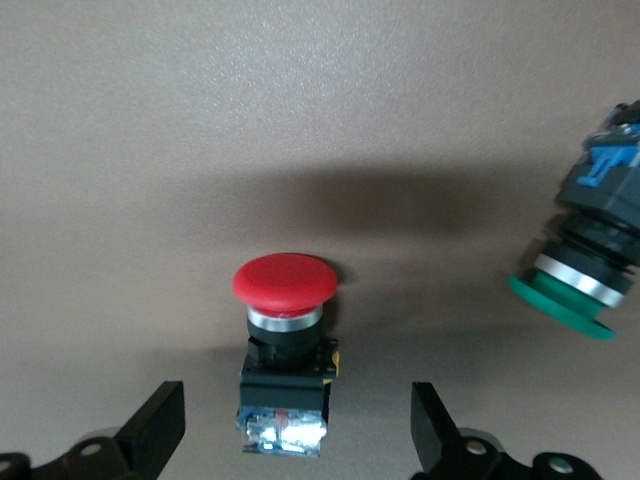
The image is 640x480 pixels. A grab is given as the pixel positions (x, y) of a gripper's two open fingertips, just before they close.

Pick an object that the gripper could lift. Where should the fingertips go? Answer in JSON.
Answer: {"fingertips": [[226, 341], [366, 350]]}

